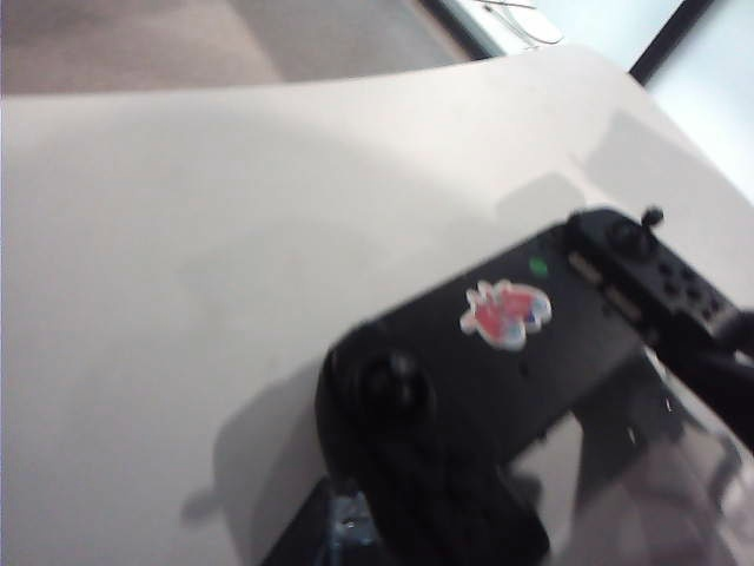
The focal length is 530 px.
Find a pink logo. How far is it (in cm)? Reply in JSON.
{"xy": [506, 314], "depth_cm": 25.4}
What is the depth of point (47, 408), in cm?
19.5
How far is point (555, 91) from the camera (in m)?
0.447
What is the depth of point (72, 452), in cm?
19.0
